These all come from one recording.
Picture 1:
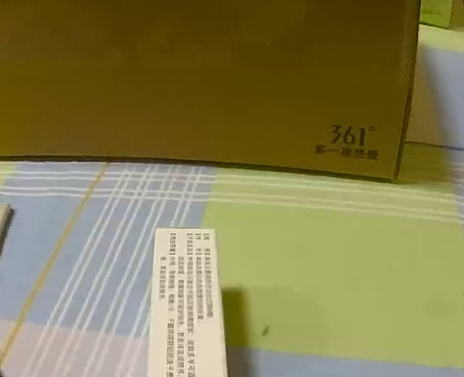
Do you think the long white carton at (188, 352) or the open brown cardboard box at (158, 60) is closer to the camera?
long white carton

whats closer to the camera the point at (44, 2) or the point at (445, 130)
point at (44, 2)

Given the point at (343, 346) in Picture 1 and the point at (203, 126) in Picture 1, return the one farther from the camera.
point at (203, 126) in Picture 1

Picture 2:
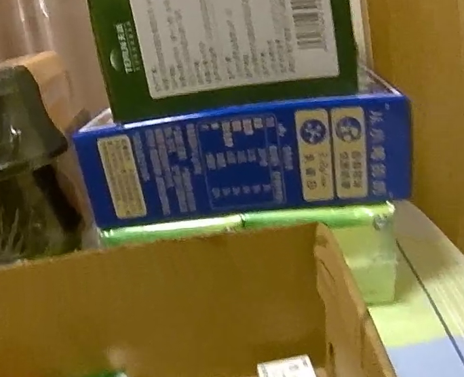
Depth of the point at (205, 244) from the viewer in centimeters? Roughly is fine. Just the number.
33

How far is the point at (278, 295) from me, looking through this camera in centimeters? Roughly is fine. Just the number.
35

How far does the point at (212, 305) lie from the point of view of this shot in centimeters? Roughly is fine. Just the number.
35

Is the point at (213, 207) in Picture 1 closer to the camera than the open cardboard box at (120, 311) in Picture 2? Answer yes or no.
Yes

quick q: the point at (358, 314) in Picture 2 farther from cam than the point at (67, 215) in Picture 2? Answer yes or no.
No

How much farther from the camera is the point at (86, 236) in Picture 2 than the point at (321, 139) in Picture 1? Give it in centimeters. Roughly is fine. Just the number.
19

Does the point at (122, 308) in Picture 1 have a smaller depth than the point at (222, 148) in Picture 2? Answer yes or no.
Yes

